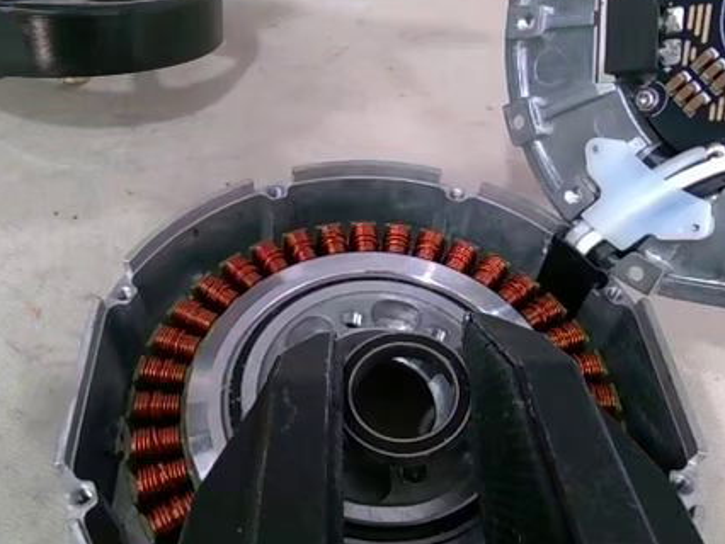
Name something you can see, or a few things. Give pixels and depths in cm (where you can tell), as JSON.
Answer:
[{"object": "motor housing", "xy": [230, 301], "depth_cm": 11.5}, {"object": "spoked rotor", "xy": [43, 4]}]

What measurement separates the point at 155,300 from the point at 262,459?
5.6 centimetres

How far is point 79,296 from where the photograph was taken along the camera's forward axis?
0.141 m

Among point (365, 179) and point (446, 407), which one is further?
point (365, 179)

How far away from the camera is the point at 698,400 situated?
130 millimetres

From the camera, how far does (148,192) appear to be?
0.534ft

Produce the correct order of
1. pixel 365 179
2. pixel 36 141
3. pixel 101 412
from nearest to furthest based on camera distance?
pixel 101 412, pixel 365 179, pixel 36 141

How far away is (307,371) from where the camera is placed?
0.278 feet

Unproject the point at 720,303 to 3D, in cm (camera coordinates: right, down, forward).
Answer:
(5.4, 0.5, 10.2)

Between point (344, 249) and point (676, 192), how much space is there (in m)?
0.056

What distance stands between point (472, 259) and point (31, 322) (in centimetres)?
9.1

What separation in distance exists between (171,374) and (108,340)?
0.011m

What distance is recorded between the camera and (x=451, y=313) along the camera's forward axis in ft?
0.367

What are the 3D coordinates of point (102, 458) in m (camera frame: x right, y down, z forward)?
(-0.039, 0.028, 0.098)

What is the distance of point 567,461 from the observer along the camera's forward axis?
65mm

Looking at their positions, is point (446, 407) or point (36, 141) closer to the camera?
point (446, 407)

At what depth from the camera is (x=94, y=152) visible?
17.1 centimetres

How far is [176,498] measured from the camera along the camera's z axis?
0.096 meters
